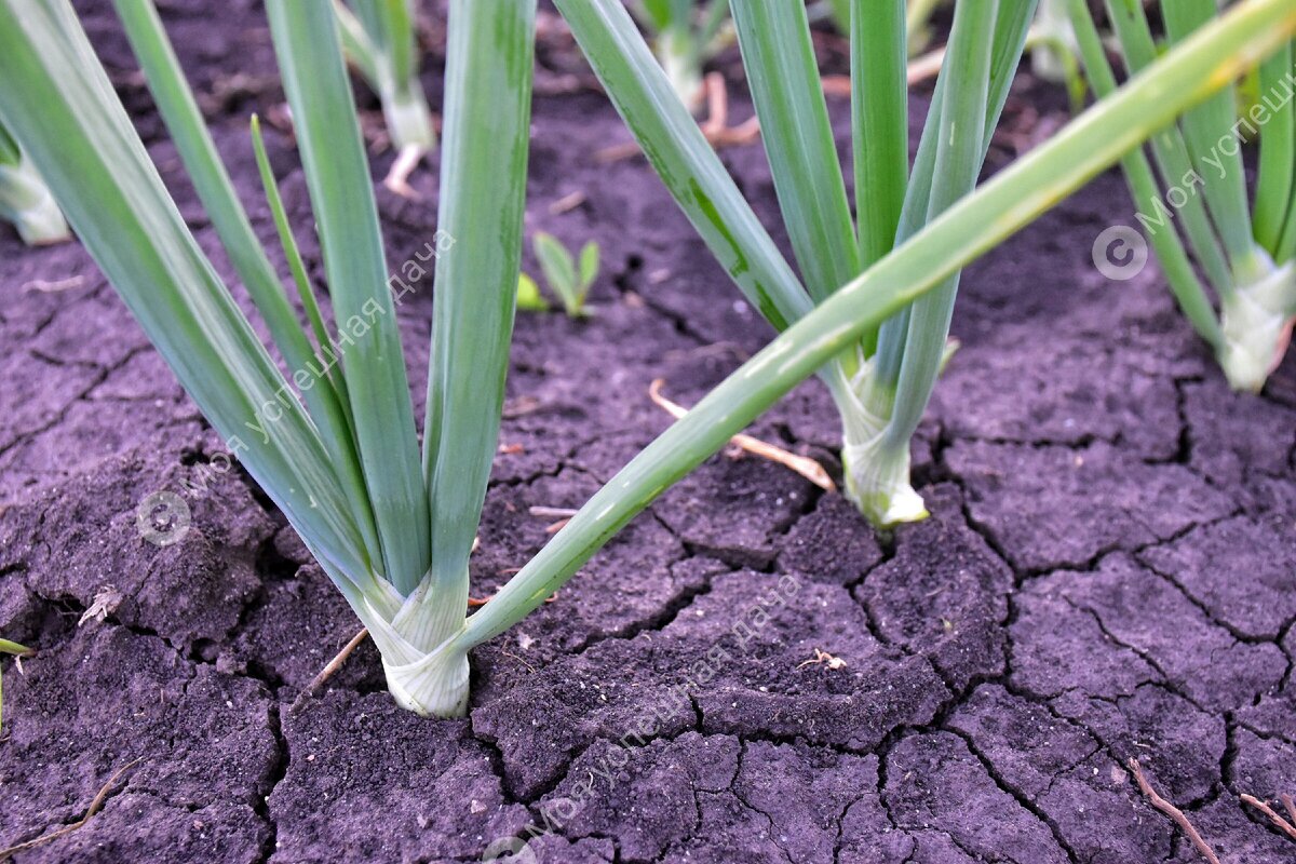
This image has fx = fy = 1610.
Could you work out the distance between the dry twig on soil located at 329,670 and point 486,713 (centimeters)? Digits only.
4.0
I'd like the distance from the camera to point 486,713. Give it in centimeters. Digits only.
37.8
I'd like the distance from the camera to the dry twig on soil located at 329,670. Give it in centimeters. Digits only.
38.5
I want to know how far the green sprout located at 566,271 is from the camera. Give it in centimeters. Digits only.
51.0
